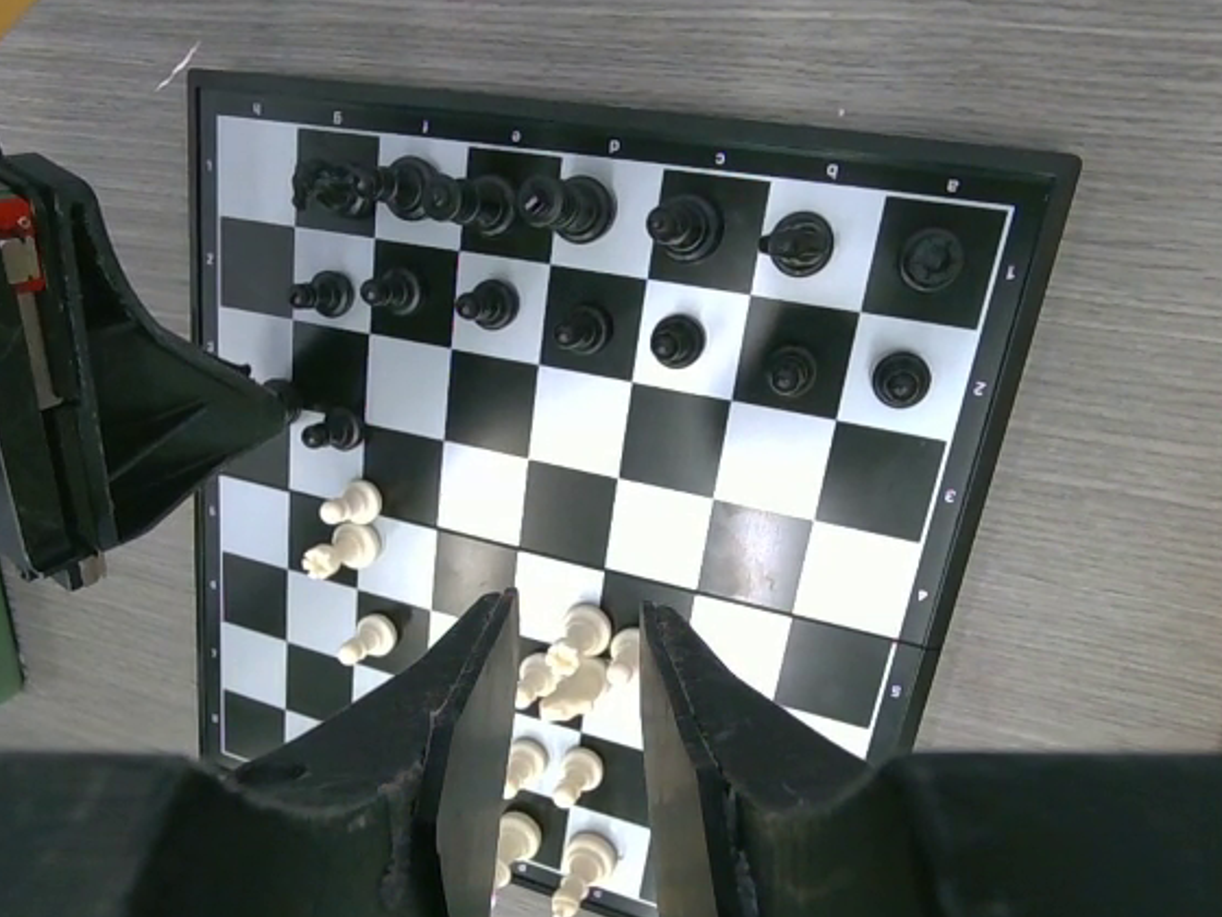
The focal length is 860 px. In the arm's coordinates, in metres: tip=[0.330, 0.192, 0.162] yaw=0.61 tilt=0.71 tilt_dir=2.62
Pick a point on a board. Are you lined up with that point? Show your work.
Board: at (801, 522)
Going straight down, the gripper lands at: (721, 481)
Offset right in the picture ≈ 0.026 m
Offset up in the picture ≈ -0.011 m
Picture right, in the arm's axes = (cos(yaw), sin(yaw)) = (cos(0.61), sin(0.61)) = (0.820, 0.573)
Picture up, in the arm's axes = (-sin(yaw), cos(yaw)) = (-0.573, 0.820)
Move = offset right · picture right + offset up · picture up = 0.026 · (0.820, 0.573) + (-0.011) · (-0.573, 0.820) = (0.028, 0.006) m
Goal = tip + move = (0.330, 0.192) + (0.028, 0.006) = (0.358, 0.198) m
Length of the move = √(0.028² + 0.006²) = 0.029 m
Lined up (within 0.02 m)? 0.029 ≥ 0.02, so no
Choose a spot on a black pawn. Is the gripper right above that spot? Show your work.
Black pawn: at (677, 341)
Going straight down, the gripper lands at: (721, 481)
Offset right in the picture ≈ -0.013 m
Offset up in the picture ≈ 0.044 m
Picture right, in the arm's axes = (cos(yaw), sin(yaw)) = (cos(0.61), sin(0.61)) = (0.820, 0.573)
Picture up, in the arm's axes = (-sin(yaw), cos(yaw)) = (-0.573, 0.820)
Move = offset right · picture right + offset up · picture up = -0.013 · (0.820, 0.573) + 0.044 · (-0.573, 0.820) = (-0.036, 0.029) m
Goal = tip + move = (0.330, 0.192) + (-0.036, 0.029) = (0.294, 0.221) m
Length of the move = √((-0.036)² + 0.029²) = 0.046 m
Lined up (within 0.02 m)? 0.046 ≥ 0.02, so no
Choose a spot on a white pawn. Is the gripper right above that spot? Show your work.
White pawn: at (590, 861)
Going straight down, the gripper lands at: (721, 481)
Offset right in the picture ≈ -0.041 m
Offset up in the picture ≈ -0.144 m
Picture right, in the arm's axes = (cos(yaw), sin(yaw)) = (cos(0.61), sin(0.61)) = (0.820, 0.573)
Picture up, in the arm's axes = (-sin(yaw), cos(yaw)) = (-0.573, 0.820)
Move = offset right · picture right + offset up · picture up = -0.041 · (0.820, 0.573) + (-0.144) · (-0.573, 0.820) = (0.049, -0.142) m
Goal = tip + move = (0.330, 0.192) + (0.049, -0.142) = (0.379, 0.050) m
Length of the move = √(0.049² + (-0.142)²) = 0.150 m
Lined up (within 0.02 m)? 0.150 ≥ 0.02, so no
